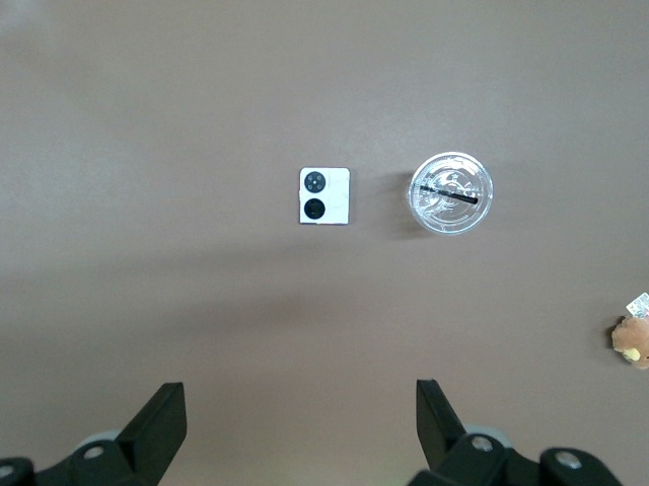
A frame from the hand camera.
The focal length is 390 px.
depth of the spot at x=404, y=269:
62.3cm
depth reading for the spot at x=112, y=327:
65.6cm
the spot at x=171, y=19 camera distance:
58.1cm
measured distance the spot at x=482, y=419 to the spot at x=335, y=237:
39.6cm
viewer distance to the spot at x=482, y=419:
65.6cm
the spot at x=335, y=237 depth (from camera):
62.0cm
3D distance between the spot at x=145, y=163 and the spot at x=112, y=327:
28.2cm
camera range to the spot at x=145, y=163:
61.4cm
